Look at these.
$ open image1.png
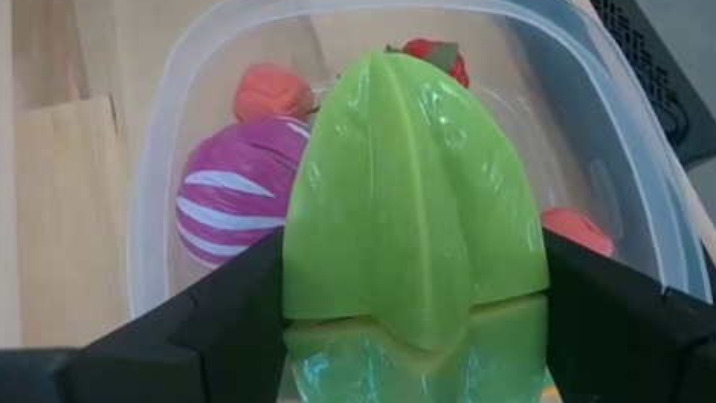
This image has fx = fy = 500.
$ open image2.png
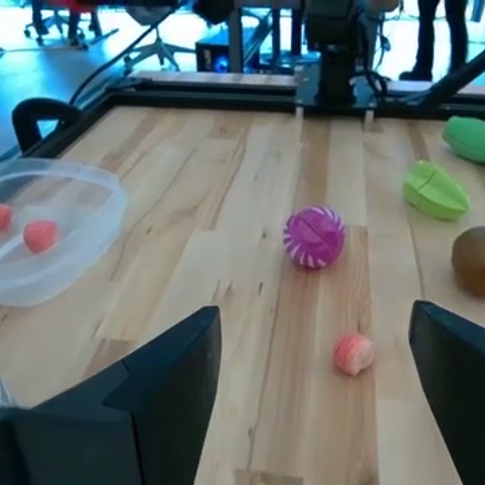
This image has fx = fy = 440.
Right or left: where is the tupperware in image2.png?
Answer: left
